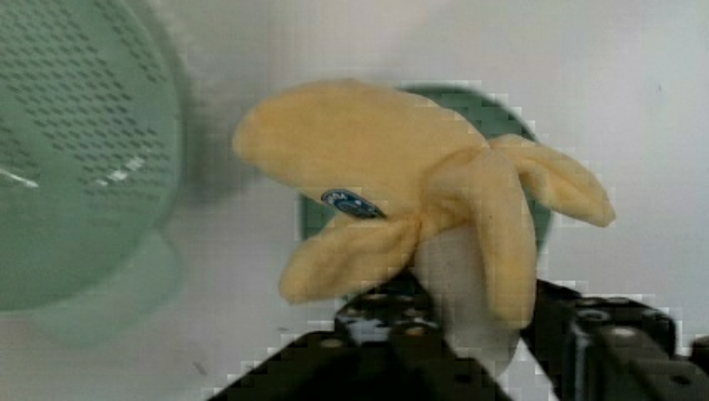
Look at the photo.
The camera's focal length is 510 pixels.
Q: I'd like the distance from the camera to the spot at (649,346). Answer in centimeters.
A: 10.8
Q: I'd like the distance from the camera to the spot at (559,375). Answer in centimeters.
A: 13.5
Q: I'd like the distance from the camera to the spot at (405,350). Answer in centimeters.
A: 10.5
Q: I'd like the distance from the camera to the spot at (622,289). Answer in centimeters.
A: 31.2
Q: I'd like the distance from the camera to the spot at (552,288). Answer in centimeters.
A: 14.7
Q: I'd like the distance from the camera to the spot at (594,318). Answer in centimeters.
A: 12.5
